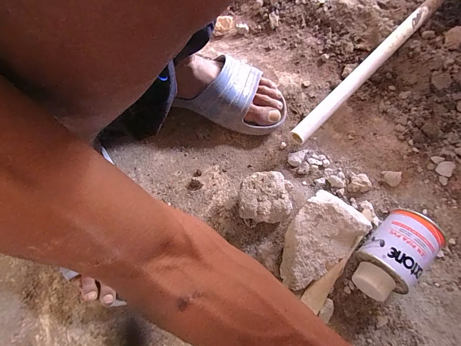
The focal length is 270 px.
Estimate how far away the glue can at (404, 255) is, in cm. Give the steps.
Endpoints: (427, 217), (365, 294)
Actual size ~ 12.2 cm
Size in pixels = sqrt((427 - 365)**2 + (294 - 217)**2) = 99 px
Depth = focal length * actual size / size in pixels = 270 * 12.2 / 99 = 33.3 cm
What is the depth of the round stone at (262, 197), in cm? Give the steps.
Endpoints: (238, 203), (292, 203)
Actual size ~ 7.7 cm
Size in pixels = 292 - 238 = 54 px
Depth = focal length * actual size / size in pixels = 270 * 7.7 / 54 = 38.5 cm
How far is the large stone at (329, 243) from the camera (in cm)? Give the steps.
Endpoints: (355, 208), (282, 282)
Actual size ~ 13.4 cm
Size in pixels = sqrt((355 - 282)**2 + (282 - 208)**2) = 104 px
Depth = focal length * actual size / size in pixels = 270 * 13.4 / 104 = 34.8 cm
